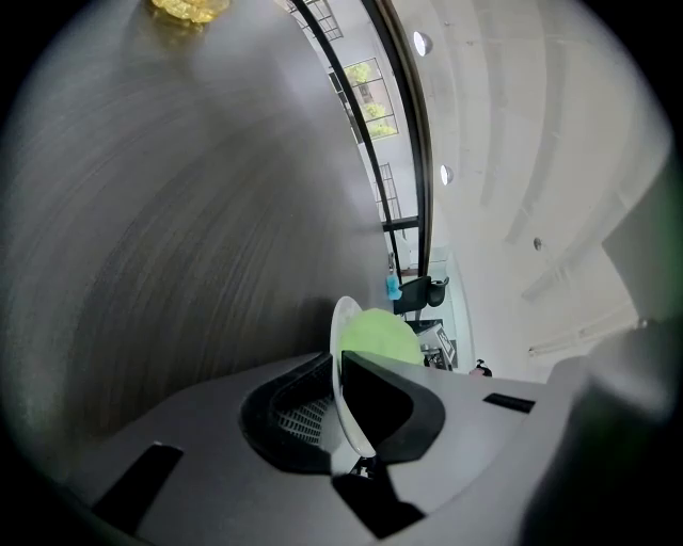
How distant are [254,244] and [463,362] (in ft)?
17.42

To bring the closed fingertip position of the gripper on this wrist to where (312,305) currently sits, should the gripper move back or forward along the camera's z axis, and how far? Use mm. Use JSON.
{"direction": "forward", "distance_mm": 41}

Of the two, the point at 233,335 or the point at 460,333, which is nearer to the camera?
the point at 233,335

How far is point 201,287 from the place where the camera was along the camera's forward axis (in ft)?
0.21

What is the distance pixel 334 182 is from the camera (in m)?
0.25

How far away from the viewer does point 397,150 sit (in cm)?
500.1

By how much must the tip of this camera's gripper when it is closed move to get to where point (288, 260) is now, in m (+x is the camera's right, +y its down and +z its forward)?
(-0.051, -0.063, 0.018)

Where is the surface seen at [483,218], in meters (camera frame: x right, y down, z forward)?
(3.757, -1.448, 3.286)

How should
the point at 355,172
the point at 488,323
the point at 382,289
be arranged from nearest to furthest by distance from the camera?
the point at 355,172 → the point at 382,289 → the point at 488,323

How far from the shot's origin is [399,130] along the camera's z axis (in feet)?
14.37

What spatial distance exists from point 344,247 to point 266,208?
0.502 feet

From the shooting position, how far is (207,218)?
0.222 ft

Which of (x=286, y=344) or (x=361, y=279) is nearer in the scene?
(x=286, y=344)

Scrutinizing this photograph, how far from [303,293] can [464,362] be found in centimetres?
524.9

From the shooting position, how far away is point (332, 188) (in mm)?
235

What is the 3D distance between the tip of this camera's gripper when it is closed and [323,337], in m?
0.06

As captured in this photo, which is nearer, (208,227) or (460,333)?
(208,227)

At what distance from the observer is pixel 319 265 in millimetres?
173

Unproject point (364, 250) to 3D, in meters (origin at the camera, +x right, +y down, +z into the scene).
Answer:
(0.055, -0.054, 0.370)

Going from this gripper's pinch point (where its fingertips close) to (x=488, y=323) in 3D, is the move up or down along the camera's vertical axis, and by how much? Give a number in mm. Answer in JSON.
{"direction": "down", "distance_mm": 1256}

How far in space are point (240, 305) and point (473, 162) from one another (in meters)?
5.47

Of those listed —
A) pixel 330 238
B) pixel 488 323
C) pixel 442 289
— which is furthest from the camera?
pixel 488 323

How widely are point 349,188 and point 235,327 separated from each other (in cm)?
33.6

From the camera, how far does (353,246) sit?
299 millimetres

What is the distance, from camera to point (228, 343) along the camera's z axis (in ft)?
0.23

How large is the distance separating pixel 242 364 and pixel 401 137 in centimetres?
704.4

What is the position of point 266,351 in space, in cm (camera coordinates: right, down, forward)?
(-4.9, 5.1, 9.3)
